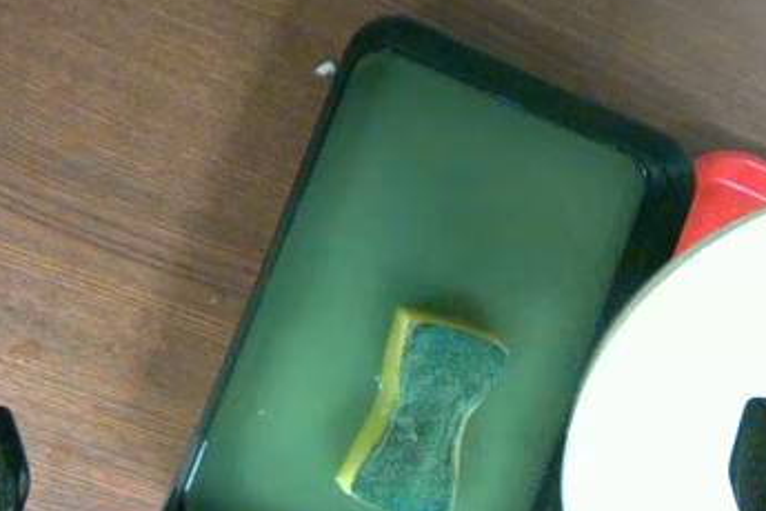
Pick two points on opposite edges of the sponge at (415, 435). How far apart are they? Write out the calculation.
True size ≈ 9.2 cm
Edge pixels: (388, 509), (456, 326)
Size in the image = √((456 - 388)² + (509 - 326)²) = 195 px
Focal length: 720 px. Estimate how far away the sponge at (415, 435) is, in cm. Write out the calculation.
Distance from the camera = focal length · true size / size in the image = 720 · 9.2 / 195 = 34.0 cm
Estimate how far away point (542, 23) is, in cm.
39.1
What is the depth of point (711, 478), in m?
0.239
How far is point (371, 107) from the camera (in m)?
0.367
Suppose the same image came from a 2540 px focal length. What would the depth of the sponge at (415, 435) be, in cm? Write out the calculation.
Distance from the camera = focal length · true size / size in the image = 2540 · 9.2 / 195 = 119.8 cm
